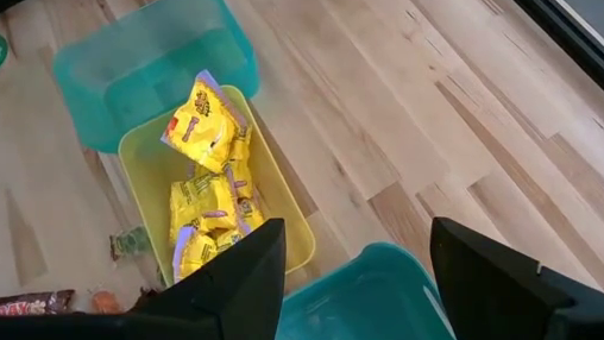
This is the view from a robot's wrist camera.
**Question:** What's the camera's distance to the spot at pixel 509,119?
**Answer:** 0.389 metres.

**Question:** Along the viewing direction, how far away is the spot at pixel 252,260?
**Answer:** 0.078 metres.

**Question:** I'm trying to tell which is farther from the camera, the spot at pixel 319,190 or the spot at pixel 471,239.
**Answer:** The spot at pixel 319,190.

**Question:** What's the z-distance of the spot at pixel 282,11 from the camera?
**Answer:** 0.468 metres.

